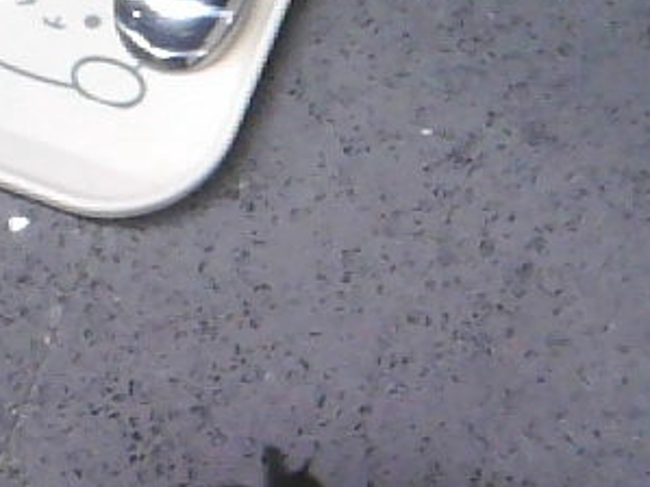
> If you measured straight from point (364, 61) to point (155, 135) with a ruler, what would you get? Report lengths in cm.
6.3 centimeters
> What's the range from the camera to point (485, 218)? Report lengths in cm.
29.2 centimeters
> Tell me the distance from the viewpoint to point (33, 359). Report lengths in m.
0.264 meters
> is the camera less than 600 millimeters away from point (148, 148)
yes
